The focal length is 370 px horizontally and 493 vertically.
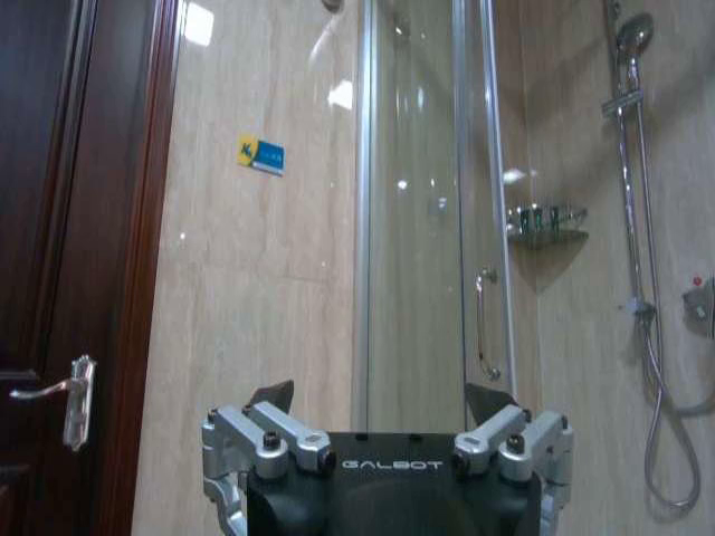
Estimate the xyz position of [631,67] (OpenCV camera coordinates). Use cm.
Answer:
(95.4, -54.2, 128.0)

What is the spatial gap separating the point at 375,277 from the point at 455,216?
0.350 metres

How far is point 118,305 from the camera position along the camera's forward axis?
2.608 feet

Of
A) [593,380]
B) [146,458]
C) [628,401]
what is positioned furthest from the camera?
[593,380]

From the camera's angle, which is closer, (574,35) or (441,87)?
(441,87)

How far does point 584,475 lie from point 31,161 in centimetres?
176.2

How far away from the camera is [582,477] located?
1.277 m

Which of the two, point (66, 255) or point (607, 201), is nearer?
point (66, 255)

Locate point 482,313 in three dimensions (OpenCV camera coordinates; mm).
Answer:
(227, 62, 694)

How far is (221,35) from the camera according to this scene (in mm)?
960

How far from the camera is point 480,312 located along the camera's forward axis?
2.280 ft

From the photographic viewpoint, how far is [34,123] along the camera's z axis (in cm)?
81.6

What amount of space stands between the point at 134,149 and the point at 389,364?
754mm

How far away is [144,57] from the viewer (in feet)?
2.897

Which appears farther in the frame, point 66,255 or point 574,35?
point 574,35

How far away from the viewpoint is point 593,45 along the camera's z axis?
144.0 centimetres

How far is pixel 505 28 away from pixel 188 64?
1.451 meters

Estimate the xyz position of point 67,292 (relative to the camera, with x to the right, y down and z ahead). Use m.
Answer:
(-0.668, 0.037, 0.804)

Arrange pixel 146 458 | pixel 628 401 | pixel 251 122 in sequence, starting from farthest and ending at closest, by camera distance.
1. pixel 628 401
2. pixel 251 122
3. pixel 146 458

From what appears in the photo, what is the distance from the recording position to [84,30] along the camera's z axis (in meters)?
0.891

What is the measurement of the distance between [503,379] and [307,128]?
739 mm

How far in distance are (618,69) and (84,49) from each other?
1.697 meters

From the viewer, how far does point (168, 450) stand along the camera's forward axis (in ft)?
2.573
